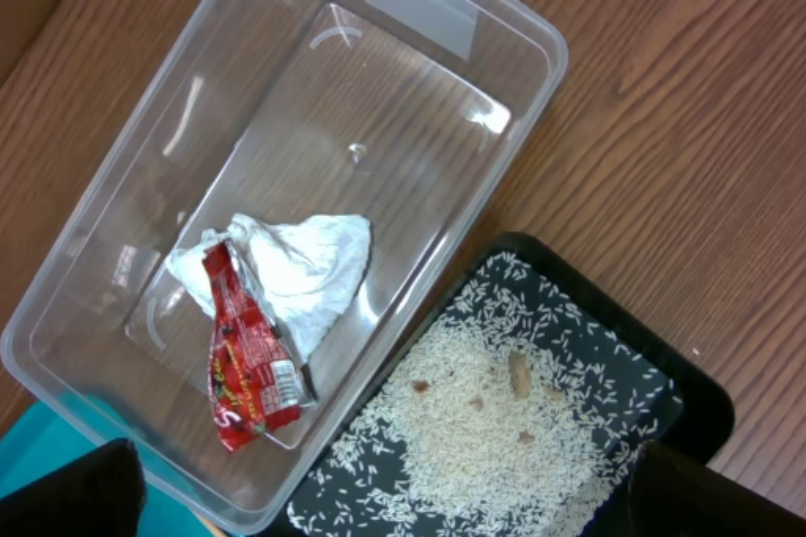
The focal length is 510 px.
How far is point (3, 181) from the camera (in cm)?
39.4
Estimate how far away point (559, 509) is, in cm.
34.8
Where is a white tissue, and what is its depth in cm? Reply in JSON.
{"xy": [306, 257], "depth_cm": 34.7}
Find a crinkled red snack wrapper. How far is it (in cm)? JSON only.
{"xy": [257, 391], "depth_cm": 34.2}
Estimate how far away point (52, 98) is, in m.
0.390
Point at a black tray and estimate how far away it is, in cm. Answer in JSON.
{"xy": [698, 414], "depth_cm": 32.9}
